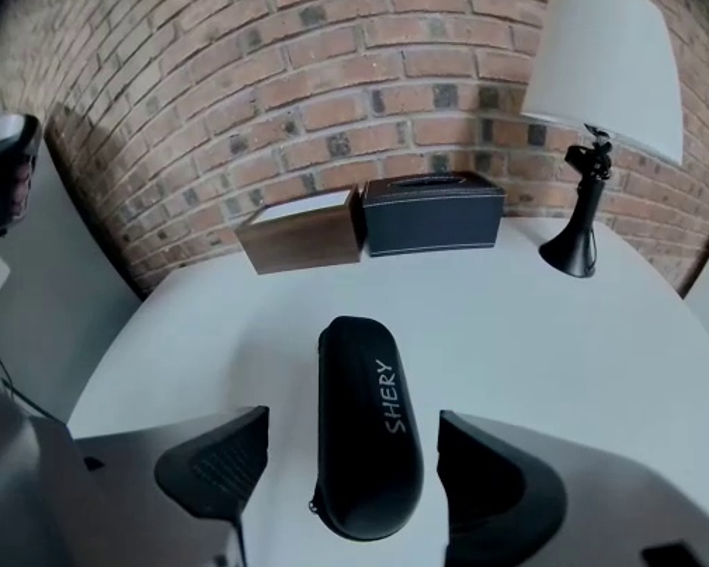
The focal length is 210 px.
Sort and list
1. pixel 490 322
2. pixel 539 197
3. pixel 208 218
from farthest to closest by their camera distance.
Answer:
1. pixel 208 218
2. pixel 539 197
3. pixel 490 322

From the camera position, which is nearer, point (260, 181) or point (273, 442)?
point (273, 442)

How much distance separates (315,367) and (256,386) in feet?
0.240

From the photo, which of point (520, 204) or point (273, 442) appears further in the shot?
point (520, 204)

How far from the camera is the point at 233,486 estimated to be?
0.189 ft

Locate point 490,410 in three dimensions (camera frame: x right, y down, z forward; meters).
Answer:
(0.119, 0.107, 0.144)

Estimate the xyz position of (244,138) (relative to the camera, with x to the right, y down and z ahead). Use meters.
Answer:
(-0.210, -0.287, 0.352)

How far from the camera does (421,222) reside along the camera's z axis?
1.002ft

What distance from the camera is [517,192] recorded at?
14.30 inches

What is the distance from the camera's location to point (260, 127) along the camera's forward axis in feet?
1.113

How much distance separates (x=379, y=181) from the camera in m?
0.365

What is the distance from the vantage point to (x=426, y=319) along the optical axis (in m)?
0.238

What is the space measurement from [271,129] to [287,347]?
15.19 inches

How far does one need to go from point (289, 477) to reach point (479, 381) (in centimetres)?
19.2

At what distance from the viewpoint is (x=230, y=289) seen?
0.383 metres

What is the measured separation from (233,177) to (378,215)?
1.088ft

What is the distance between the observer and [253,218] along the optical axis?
37.7 cm

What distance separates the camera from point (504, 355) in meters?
0.179

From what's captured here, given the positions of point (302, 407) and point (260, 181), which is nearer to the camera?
point (302, 407)

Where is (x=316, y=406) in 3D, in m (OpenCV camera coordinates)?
(-0.037, 0.117, 0.180)

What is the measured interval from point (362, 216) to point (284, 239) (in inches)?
5.79

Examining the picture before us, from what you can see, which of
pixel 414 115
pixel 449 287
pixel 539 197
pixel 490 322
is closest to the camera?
pixel 490 322

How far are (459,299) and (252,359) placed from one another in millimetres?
273
